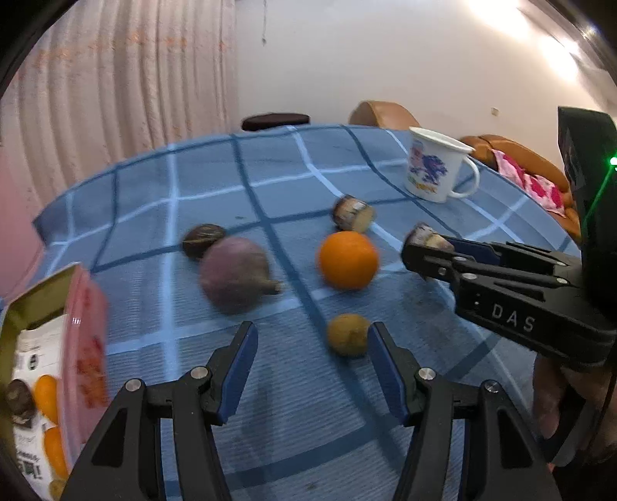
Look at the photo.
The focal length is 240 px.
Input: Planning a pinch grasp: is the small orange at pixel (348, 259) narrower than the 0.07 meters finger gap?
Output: Yep.
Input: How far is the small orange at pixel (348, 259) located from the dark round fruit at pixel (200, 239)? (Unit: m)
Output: 0.122 meters.
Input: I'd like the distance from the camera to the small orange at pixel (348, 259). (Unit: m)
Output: 0.162 meters.
